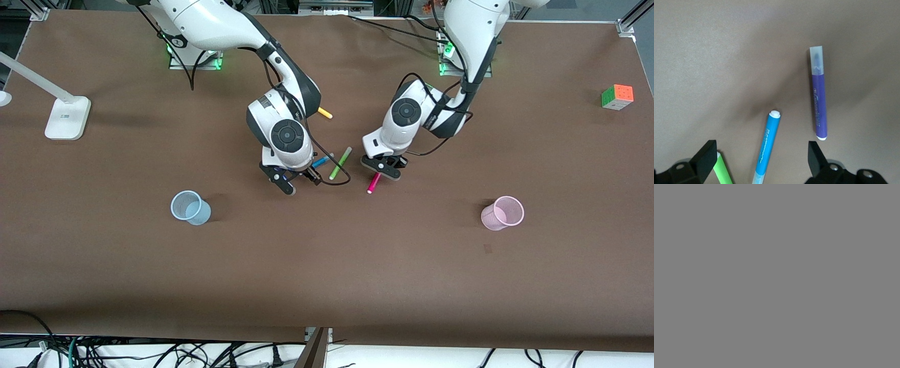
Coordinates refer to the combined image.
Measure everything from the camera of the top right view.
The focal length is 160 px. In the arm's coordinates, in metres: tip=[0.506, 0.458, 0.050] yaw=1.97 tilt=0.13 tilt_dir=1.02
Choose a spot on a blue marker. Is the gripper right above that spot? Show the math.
Blue marker: at (766, 145)
Where the gripper would land: (763, 121)
Offset right in the image ≈ 0.004 m
Offset up in the image ≈ -0.033 m
Image right, in the arm's axes = (cos(yaw), sin(yaw)) = (cos(1.97), sin(1.97)) = (-0.389, 0.921)
Image up, in the arm's axes = (-sin(yaw), cos(yaw)) = (-0.921, -0.389)
Move = offset right × image right + offset up × image up = 0.004 × (-0.389, 0.921) + (-0.033) × (-0.921, -0.389) = (0.029, 0.017) m
Goal = tip + move = (0.506, 0.458) + (0.029, 0.017) = (0.535, 0.475) m
Length of the move = √(0.029² + 0.017²) = 0.034 m
Lined up (within 0.02 m)? 0.034 ≥ 0.02, so no
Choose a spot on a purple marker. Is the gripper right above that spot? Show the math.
Purple marker: at (820, 99)
Where the gripper would land: (763, 121)
Offset right in the image ≈ 0.075 m
Offset up in the image ≈ 0.034 m
Image right, in the arm's axes = (cos(yaw), sin(yaw)) = (cos(1.97), sin(1.97)) = (-0.389, 0.921)
Image up, in the arm's axes = (-sin(yaw), cos(yaw)) = (-0.921, -0.389)
Move = offset right × image right + offset up × image up = 0.075 × (-0.389, 0.921) + 0.034 × (-0.921, -0.389) = (-0.060, 0.056) m
Goal = tip + move = (0.506, 0.458) + (-0.060, 0.056) = (0.446, 0.514) m
Length of the move = √((-0.060)² + 0.056²) = 0.082 m
Lined up (within 0.02 m)? 0.082 ≥ 0.02, so no
